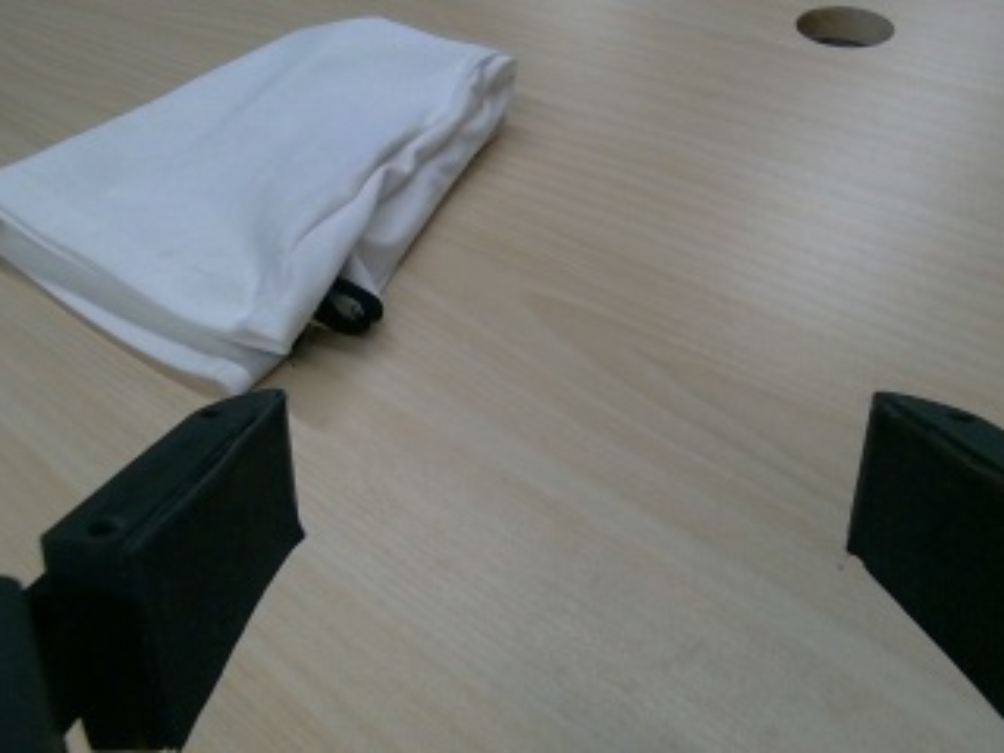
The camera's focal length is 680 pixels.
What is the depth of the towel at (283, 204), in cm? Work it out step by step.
Real size ≈ 20.7 cm
Endpoints: (64, 307), (511, 98)
Size in the image = √((511 - 64)² + (307 - 98)²) = 493 px
Distance = focal length · real size / size in the image = 680 · 20.7 / 493 = 28.6 cm
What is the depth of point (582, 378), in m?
0.226
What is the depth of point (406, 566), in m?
0.189
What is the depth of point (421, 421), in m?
0.220
